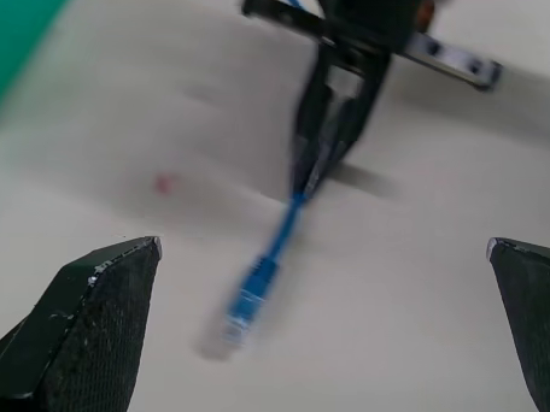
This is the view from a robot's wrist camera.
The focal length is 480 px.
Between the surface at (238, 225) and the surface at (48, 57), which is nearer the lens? surface at (238, 225)
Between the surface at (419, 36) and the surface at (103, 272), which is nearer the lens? surface at (103, 272)
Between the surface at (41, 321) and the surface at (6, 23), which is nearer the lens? surface at (41, 321)
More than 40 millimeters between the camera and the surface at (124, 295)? Yes.
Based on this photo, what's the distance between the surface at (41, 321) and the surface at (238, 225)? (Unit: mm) 142
